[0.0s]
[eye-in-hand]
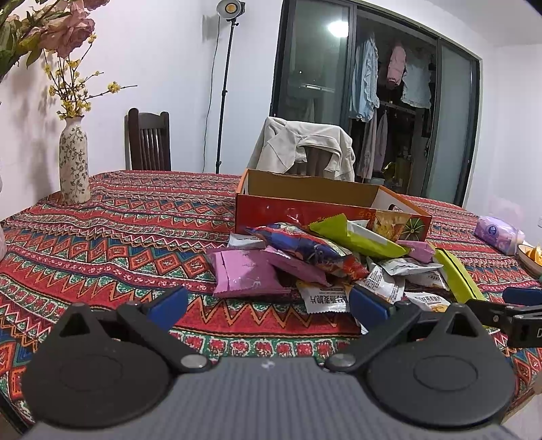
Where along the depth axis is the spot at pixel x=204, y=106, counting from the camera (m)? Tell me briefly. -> Somewhere near 1.68 m.
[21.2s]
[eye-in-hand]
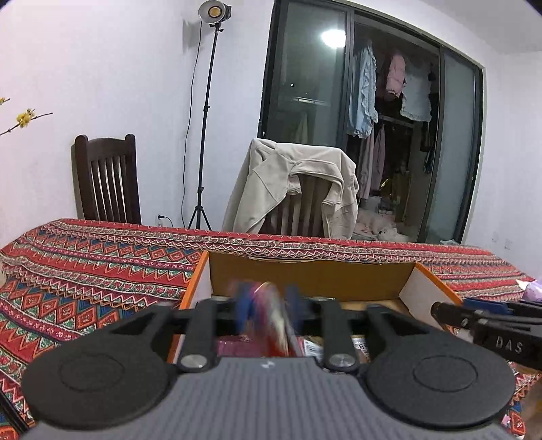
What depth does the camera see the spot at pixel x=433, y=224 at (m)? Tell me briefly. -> The spot at pixel x=433, y=224 sits about 2.25 m away.
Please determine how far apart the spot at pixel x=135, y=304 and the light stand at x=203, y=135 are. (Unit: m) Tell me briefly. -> Estimated: 1.49 m.
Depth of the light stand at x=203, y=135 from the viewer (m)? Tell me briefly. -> Somewhere near 1.58 m.
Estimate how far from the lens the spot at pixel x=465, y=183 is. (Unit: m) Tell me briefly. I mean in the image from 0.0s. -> Roughly 2.25 m from the viewpoint.
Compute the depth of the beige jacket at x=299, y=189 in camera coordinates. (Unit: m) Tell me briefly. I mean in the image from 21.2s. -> About 1.12 m from the camera.
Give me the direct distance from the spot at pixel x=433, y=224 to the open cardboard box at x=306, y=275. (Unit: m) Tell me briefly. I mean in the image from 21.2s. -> Around 2.53 m, point to point.
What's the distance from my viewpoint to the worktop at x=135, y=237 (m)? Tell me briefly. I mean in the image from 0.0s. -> Its depth is about 0.34 m.
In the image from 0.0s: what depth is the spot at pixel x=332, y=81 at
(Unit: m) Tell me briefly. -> The depth is 1.97 m.
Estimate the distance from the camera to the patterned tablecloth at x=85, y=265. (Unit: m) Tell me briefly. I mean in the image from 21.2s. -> Maybe 0.36 m.
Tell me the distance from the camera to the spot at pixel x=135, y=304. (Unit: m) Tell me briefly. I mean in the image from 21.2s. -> Looks like 0.30 m.
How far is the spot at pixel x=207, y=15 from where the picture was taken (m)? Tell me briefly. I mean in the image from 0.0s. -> That's 1.41 m.
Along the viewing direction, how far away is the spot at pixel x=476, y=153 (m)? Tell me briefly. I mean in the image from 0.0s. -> Close to 2.08 m.
